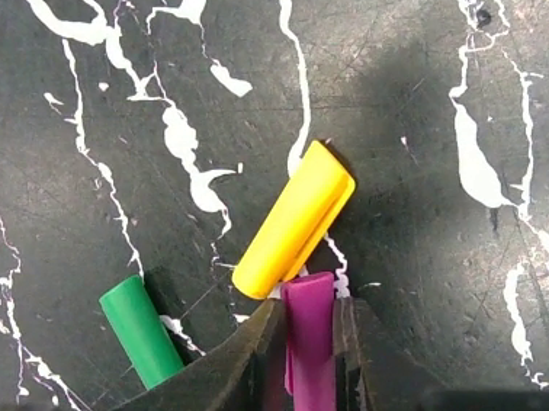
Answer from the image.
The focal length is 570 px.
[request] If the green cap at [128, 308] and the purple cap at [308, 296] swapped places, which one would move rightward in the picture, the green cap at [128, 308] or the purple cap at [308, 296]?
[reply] the green cap
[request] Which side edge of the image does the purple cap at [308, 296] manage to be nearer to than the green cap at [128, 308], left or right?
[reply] right
